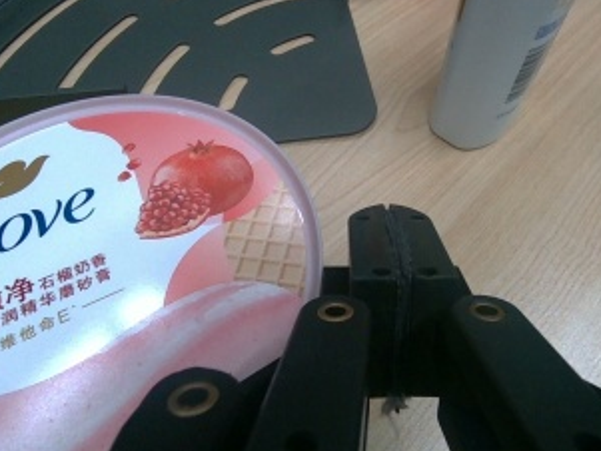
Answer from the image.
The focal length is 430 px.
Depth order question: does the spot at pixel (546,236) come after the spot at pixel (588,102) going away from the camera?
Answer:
No
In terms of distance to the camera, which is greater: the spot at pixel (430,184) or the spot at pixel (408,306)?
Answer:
The spot at pixel (430,184)
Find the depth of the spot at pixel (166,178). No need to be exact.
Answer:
157 millimetres
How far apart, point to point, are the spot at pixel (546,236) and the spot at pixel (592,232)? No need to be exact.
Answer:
20 millimetres
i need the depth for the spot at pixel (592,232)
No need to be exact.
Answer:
167 millimetres
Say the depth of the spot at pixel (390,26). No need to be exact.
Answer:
240 millimetres
